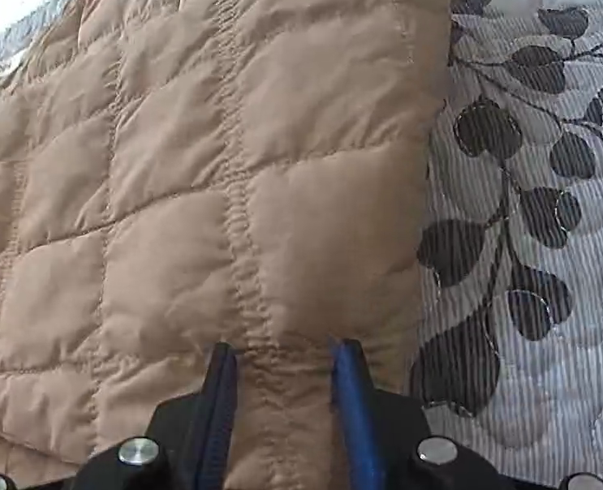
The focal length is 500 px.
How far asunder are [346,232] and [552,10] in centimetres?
12.8

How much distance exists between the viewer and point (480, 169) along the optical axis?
0.146 metres

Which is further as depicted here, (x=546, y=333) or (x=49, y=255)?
(x=49, y=255)

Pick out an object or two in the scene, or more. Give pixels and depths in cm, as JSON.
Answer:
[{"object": "jacket", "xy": [163, 160], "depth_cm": 15.3}]

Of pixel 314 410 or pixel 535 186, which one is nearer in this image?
pixel 314 410

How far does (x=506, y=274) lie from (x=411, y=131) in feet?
0.154

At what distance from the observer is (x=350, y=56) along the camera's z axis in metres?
0.140

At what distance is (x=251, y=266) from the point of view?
0.127 meters

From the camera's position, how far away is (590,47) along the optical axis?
14.8cm

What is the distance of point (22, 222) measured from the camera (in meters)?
0.171

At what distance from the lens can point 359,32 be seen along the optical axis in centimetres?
14.2

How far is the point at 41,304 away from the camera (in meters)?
0.152

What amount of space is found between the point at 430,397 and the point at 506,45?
125mm

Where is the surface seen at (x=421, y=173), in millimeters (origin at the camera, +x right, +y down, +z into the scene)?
(32, -19, 130)

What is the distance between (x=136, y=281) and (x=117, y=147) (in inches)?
2.14

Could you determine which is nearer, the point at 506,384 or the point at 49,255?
the point at 506,384

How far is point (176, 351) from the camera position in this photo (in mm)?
126

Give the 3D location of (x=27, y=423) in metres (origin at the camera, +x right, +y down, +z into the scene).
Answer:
(-0.087, 0.058, 0.136)
